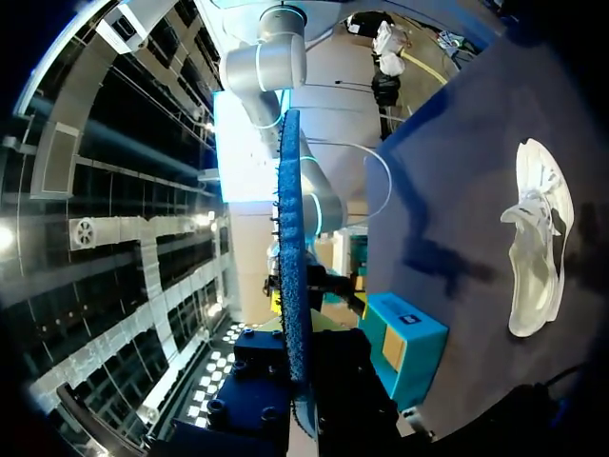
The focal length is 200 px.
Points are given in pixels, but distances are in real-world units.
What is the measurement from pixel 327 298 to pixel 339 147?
1.65 m

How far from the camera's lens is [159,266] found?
417.2 centimetres

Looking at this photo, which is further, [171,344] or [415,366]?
[171,344]

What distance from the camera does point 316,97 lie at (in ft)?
6.50

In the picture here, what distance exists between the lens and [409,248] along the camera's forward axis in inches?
24.44

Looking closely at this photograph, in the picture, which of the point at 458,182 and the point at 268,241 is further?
the point at 268,241

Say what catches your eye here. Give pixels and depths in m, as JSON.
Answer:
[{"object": "insole", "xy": [289, 239], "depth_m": 0.066}]

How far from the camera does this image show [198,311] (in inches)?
215.50

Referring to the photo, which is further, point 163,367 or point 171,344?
point 171,344

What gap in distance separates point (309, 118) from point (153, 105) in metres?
4.51

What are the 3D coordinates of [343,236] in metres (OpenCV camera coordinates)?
(0.382, 0.031, 1.873)

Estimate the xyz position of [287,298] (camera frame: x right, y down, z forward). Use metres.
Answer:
(-0.005, 0.021, 0.063)

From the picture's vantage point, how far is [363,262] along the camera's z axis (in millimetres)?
1965

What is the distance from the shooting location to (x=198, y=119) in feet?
17.02

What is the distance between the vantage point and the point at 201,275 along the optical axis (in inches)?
227.35

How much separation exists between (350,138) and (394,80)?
93.0cm

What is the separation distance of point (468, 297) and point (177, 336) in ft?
20.22

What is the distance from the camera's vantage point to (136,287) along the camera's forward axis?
3.35 meters
